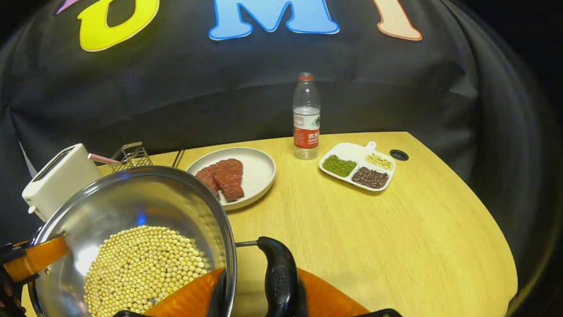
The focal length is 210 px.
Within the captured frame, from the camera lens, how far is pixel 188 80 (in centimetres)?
46.8

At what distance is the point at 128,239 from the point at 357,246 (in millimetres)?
318

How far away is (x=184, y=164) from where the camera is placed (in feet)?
1.626

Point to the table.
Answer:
(405, 246)

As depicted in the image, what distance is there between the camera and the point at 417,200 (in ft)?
1.128

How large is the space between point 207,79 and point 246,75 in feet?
0.334

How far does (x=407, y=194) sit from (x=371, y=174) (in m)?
0.093

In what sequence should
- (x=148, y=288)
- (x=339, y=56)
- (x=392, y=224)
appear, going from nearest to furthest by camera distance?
(x=148, y=288)
(x=392, y=224)
(x=339, y=56)

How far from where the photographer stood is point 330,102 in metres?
0.550

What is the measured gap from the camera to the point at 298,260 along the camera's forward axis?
25.6 centimetres

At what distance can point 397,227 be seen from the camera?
11.60 inches

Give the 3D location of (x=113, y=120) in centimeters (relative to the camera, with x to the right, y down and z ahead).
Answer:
(-50.2, -16.1, 46.2)

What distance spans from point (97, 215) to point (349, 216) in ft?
1.272

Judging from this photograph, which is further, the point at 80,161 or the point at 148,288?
the point at 80,161

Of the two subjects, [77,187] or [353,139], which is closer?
[77,187]

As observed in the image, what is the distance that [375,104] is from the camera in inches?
21.96

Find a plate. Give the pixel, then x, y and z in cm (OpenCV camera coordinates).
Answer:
(258, 171), at (-5.0, 3.3, 44.1)

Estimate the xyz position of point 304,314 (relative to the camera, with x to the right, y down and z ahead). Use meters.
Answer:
(0.015, 0.081, 0.069)

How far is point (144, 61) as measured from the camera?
403 mm
